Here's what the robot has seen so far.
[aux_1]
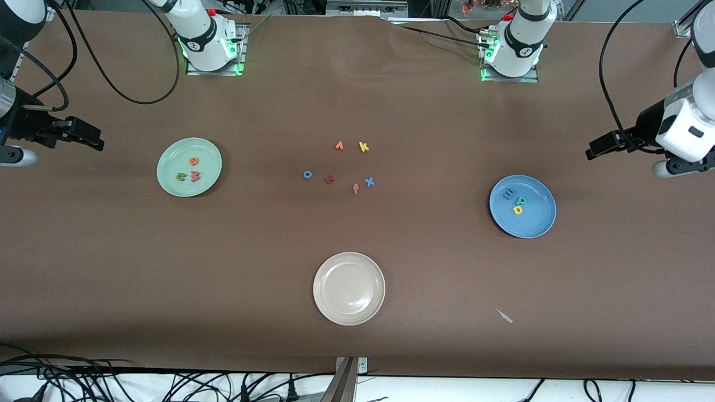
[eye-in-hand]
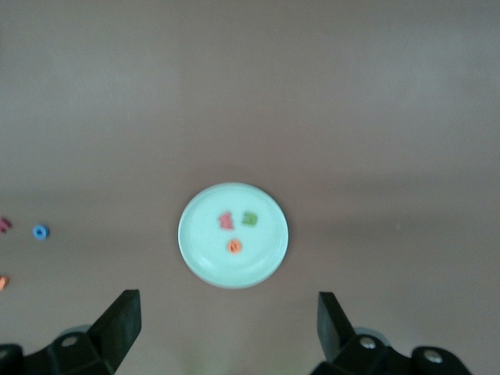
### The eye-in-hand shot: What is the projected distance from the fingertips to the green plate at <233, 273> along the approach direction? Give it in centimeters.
40.4cm

